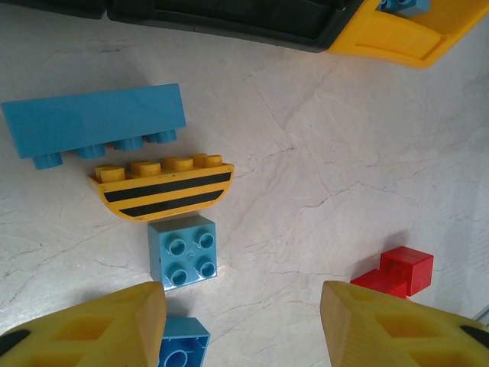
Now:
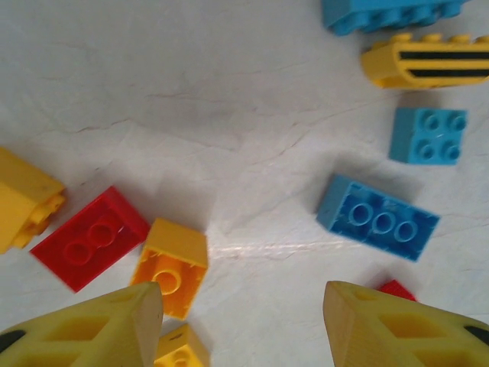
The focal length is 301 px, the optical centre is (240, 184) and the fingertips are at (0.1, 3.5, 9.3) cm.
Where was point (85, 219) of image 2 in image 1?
out of view
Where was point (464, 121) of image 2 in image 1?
[212, 237]
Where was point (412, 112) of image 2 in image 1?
[158, 238]
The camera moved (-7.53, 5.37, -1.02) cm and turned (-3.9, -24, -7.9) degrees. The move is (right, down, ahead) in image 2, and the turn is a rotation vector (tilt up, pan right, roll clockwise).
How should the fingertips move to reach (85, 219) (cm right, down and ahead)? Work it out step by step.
Same point in image 1: out of view, so can't triangulate
Depth by eye: about 14.9 cm
Right of the camera = (x - centre x) * depth / focal length = (85 - 240) * 14.9 / 301 = -7.7 cm
Down from the camera = (y - centre y) * depth / focal length = (219 - 184) * 14.9 / 301 = 1.7 cm
Offset = (right, down, depth) - fingertips = (-7.7, 1.7, 14.9) - (0.1, 3.5, 9.3) = (-7.8, -1.8, 5.6) cm
Would closing now pinch that exact spot? no
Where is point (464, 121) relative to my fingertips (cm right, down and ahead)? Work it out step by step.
Same point in image 1: (212, 237)
Lens distortion: small
With the camera's turn undone = (212, 237) rotated by (3.9, 24, 7.9) degrees = (335, 222)
Disparity in x = 335 - 464 = -129 px
Pixels from centre = 335 - 240 = 95 px
Depth = (focal length * move right - pixels from centre * move ahead) / disparity = (301 * (-7.53) - 95 * (-1.02)) / (-129) = (-2266.53 - (-96.9)) / (-129) = -2169.63 / (-129) = 16.8 cm
Right of the camera: about 12.7 cm
Down from the camera: about -3.5 cm
Offset = (right, down, depth) - fingertips = (12.7, -3.5, 16.8) - (0.1, 3.5, 9.3) = (12.6, -7.0, 7.5) cm
Would closing now pinch that exact spot? no
